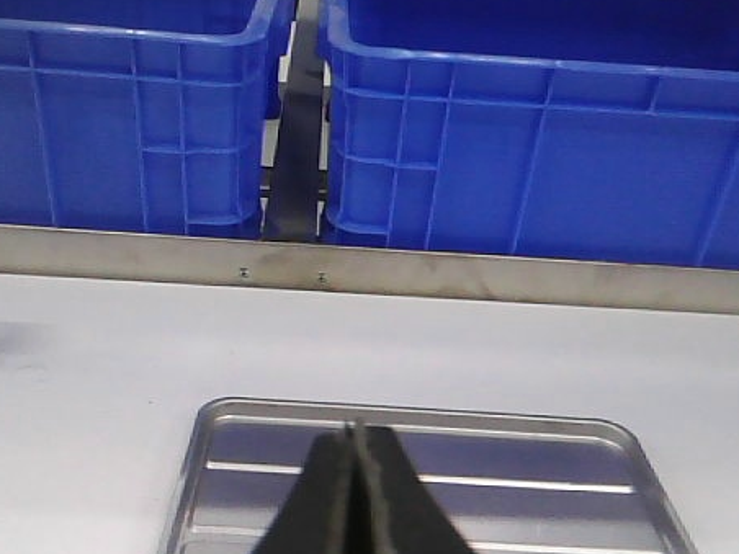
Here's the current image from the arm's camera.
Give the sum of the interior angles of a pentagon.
540 degrees

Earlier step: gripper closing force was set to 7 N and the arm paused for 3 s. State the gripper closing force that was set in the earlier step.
7 N

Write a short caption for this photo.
Metal tray before blue plastic bins

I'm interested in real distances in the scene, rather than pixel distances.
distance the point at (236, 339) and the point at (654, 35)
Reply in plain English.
The distance separating the point at (236, 339) and the point at (654, 35) is roughly 55.9 centimeters.

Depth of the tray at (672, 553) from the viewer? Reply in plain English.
The tray at (672, 553) appears at a camera distance of 37.7 centimeters.

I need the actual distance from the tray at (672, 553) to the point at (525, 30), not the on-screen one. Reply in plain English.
The 3D distance between the tray at (672, 553) and the point at (525, 30) comes to 57.9 centimeters.

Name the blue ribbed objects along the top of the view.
They are plastic bins.

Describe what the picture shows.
A shallow silver metal tray sits on a white surface, with blue plastic bins behind a metal rail and a blurry dark gripper in the foreground.

